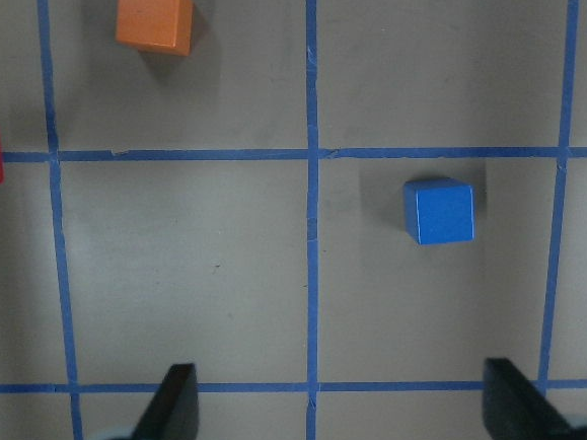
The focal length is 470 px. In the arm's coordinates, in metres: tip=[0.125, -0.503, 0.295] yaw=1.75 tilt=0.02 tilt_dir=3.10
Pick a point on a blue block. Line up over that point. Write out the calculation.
Blue block: at (438, 206)
Going straight down, the gripper lands at: (314, 232)
Offset right in the image ≈ 0.105 m
Offset up in the image ≈ 0.028 m
Image right, in the arm's axes = (cos(yaw), sin(yaw)) = (cos(1.75), sin(1.75)) = (-0.178, 0.984)
Image up, in the arm's axes = (-sin(yaw), cos(yaw)) = (-0.984, -0.178)
Move = offset right * image right + offset up * image up = 0.105 * (-0.178, 0.984) + 0.028 * (-0.984, -0.178) = (-0.046, 0.098) m
Target = tip + move = (0.125, -0.503) + (-0.046, 0.098) = (0.079, -0.405) m
Length of the move = sqrt((-0.046)^2 + 0.098^2) = 0.108 m
Already lined up (within 0.02 m)? 0.108 >= 0.02, so no
